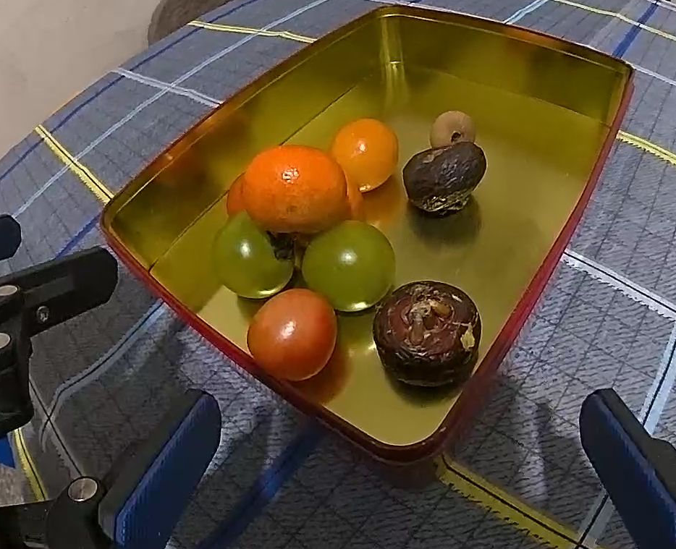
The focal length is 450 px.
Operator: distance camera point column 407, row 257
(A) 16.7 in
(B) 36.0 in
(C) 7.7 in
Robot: C
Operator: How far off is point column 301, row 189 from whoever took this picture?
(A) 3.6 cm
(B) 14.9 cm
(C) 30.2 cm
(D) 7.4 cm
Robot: B
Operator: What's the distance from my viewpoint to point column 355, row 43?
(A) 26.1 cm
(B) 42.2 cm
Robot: A
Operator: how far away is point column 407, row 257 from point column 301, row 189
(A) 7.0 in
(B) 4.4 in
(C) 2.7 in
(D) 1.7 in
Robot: C
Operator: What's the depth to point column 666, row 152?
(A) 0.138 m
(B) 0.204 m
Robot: B
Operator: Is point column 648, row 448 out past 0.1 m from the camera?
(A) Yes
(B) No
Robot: B
